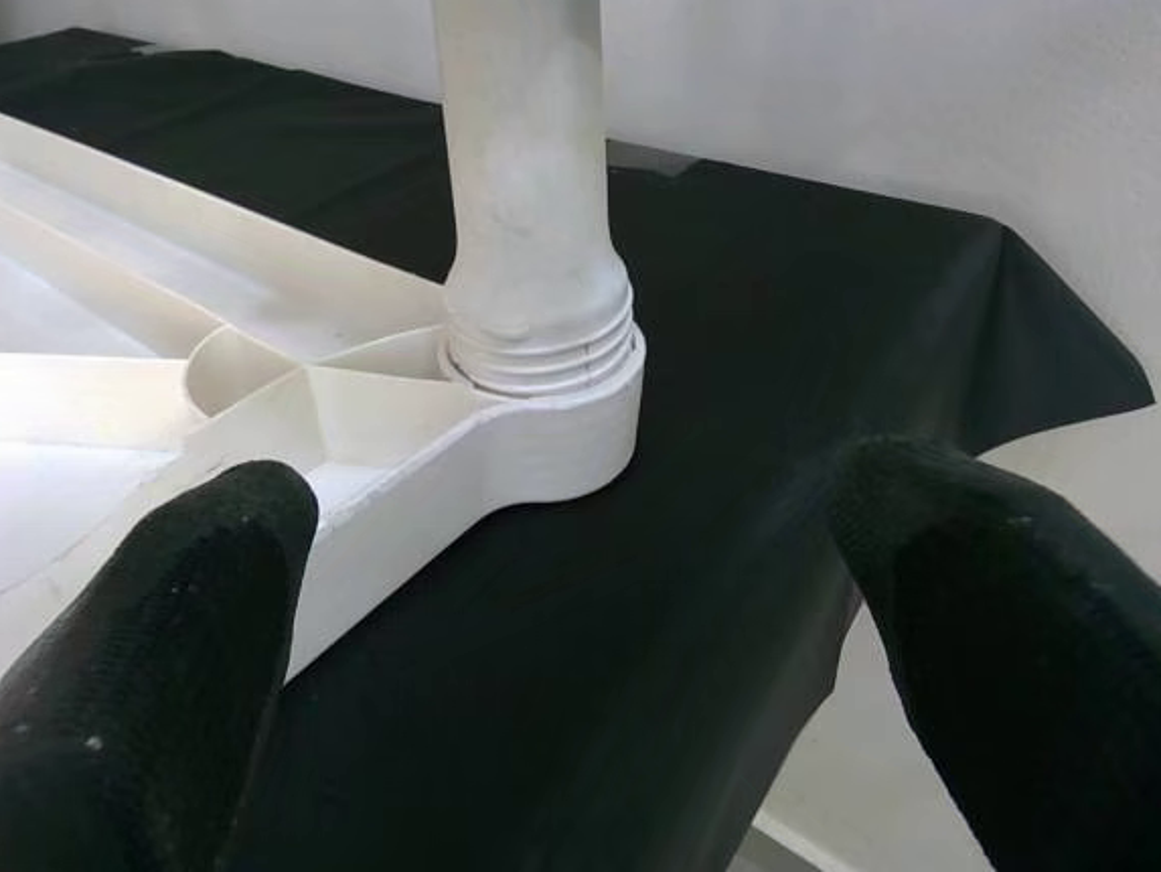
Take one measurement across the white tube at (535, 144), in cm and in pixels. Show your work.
Physical size ≈ 4.0 cm
Edge pixels: (449, 149), (603, 141)
Size in pixels = √((603 − 449)² + (149 − 141)²) = 154 px
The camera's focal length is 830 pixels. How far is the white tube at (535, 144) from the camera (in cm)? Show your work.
Distance from the camera = focal length × physical size / size in pixels = 830 × 4.0 / 154 = 21.6 cm
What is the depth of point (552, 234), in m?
0.216
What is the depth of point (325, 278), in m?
0.311
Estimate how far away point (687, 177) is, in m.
0.471
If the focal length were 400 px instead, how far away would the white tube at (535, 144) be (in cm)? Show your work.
Distance from the camera = focal length × physical size / size in pixels = 400 × 4.0 / 154 = 10.4 cm
